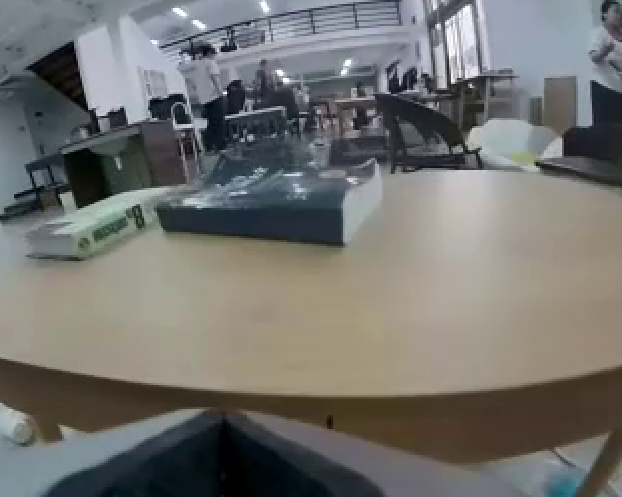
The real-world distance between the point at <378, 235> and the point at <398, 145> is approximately 140 cm.
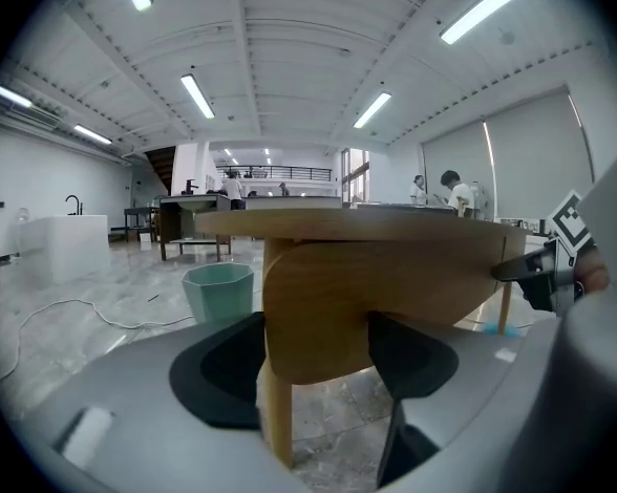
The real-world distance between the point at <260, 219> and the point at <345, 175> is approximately 710 cm.
